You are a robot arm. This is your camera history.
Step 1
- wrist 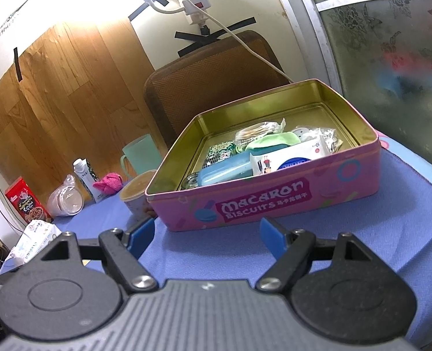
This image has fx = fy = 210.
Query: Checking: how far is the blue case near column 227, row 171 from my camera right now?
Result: 28.8 cm
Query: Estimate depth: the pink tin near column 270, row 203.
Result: 21.9 cm
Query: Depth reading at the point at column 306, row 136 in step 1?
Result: 30.0 cm
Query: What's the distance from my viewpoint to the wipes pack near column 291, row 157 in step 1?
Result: 24.2 cm
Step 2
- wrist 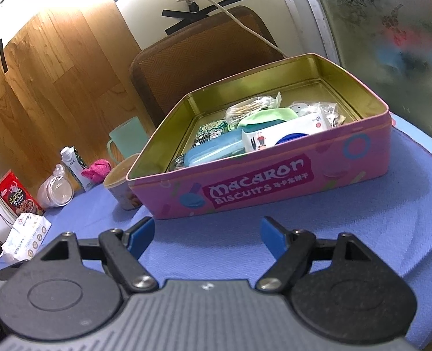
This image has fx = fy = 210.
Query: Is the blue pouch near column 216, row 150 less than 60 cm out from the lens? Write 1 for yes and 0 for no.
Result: 1
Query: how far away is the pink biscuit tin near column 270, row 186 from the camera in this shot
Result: 18.7 cm
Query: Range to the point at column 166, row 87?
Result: 47.2 cm
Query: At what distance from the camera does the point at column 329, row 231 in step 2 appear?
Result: 15.4 cm
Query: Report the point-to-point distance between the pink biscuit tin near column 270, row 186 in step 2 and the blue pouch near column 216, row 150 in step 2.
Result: 9.5 cm
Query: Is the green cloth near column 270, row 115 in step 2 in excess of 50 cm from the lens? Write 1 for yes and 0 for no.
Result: 0
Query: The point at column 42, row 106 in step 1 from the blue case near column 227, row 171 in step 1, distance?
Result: 62.0 cm
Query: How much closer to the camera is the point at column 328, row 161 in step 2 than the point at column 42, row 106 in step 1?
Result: 30.8 cm
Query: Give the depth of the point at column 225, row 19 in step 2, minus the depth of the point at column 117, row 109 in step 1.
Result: -12.1 cm
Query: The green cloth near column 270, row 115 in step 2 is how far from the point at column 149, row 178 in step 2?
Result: 17.0 cm
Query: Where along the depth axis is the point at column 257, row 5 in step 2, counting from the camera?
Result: 41.3 cm
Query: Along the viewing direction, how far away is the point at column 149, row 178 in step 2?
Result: 20.8 cm
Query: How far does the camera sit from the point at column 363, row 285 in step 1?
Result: 4.6 cm
